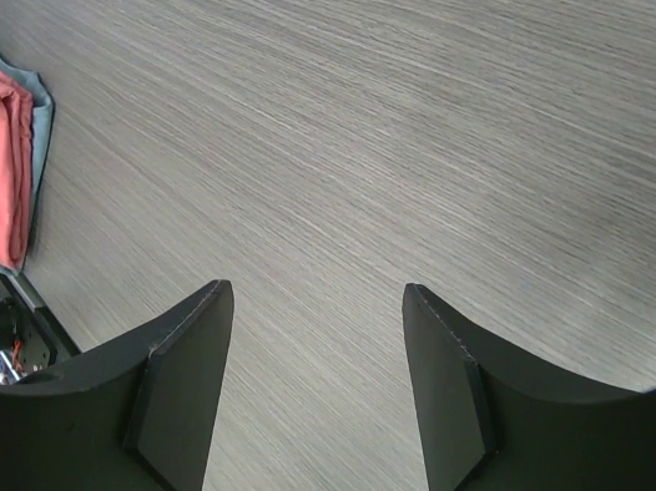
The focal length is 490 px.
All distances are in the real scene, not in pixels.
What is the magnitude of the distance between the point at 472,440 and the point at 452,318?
0.034 m

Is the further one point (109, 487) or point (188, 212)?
point (188, 212)

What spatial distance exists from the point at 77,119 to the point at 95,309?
0.201m

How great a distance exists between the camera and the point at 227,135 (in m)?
0.373

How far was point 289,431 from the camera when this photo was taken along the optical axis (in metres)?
0.359

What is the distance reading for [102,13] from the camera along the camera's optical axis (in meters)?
0.463

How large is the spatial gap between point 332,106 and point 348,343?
154mm

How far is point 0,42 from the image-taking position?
60.4 cm

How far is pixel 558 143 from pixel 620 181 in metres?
0.033

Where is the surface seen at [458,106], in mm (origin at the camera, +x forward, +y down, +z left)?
(265, -76, -71)

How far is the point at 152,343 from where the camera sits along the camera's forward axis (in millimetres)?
92

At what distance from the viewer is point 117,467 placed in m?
0.069

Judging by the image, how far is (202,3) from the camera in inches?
14.91

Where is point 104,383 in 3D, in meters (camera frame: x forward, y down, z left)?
(0.069, 0.020, 0.032)

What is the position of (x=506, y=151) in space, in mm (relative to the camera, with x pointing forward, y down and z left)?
(252, -49, -93)

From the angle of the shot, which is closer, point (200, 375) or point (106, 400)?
point (106, 400)

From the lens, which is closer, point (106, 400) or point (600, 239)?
point (106, 400)

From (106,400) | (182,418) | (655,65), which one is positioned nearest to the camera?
(106,400)

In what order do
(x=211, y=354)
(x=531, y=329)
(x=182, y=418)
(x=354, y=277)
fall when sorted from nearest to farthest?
1. (x=182, y=418)
2. (x=211, y=354)
3. (x=531, y=329)
4. (x=354, y=277)

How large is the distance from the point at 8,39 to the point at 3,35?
0.017m

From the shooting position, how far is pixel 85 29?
0.484m

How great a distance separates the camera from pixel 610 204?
8.93 inches

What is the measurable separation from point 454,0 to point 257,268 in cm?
21.9
